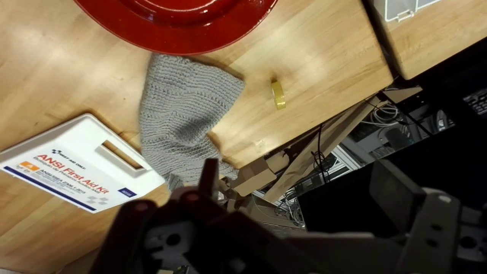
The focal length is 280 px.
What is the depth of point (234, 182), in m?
1.941
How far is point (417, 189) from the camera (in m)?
0.126
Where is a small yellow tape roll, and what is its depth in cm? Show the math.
Pixel: (278, 92)
Edges: (275, 81), (281, 109)
Size in the image = sqrt((281 - 275)**2 + (109 - 81)**2) = 29 px
Real size ~ 4.4 cm
Depth = focal length * real size / size in the image = 280 * 4.4 / 29 = 42.5 cm
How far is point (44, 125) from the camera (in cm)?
46.0
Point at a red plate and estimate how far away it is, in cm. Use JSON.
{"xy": [173, 27], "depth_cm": 35.9}
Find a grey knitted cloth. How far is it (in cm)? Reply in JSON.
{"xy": [191, 91], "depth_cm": 43.5}
